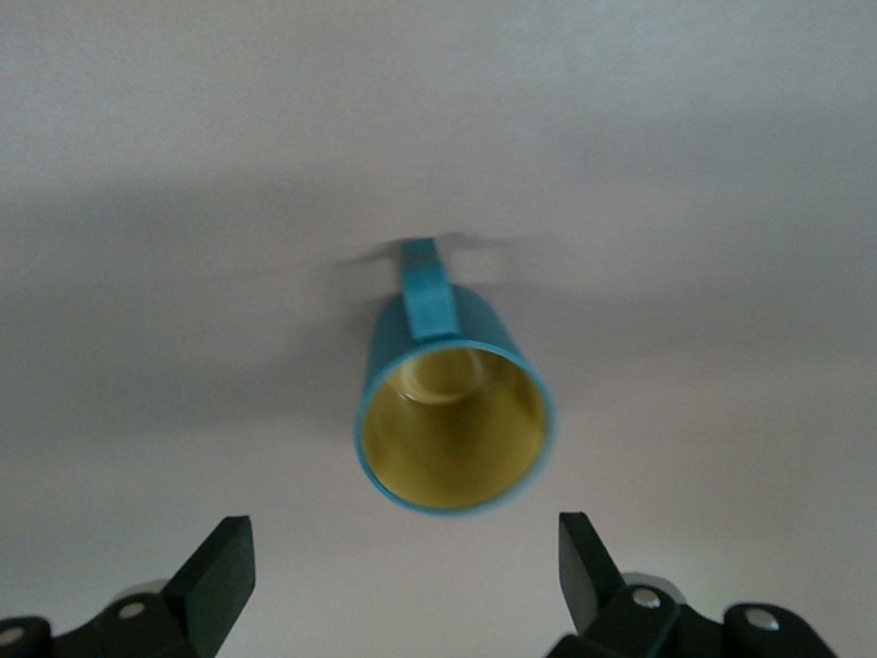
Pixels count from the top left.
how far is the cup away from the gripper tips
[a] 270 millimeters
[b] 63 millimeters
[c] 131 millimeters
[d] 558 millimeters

[c]

